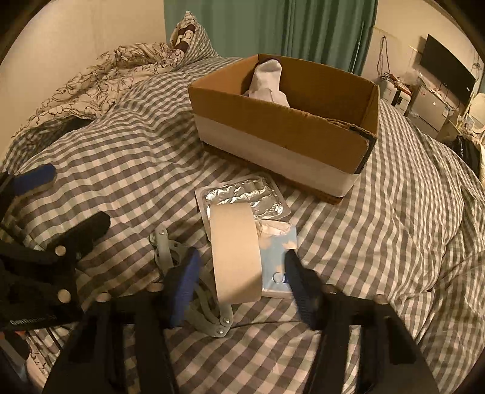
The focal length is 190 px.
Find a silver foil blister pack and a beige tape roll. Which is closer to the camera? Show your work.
Silver foil blister pack: at (258, 190), depth ≈ 21.9 cm
Beige tape roll: at (236, 257), depth ≈ 11.3 cm
Compare the depths: 11.3 < 21.9
Closer to the camera: beige tape roll
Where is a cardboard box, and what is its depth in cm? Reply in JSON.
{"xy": [319, 142], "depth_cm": 15.5}
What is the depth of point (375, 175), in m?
0.228
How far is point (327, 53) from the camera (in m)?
1.363
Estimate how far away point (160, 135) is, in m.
0.266
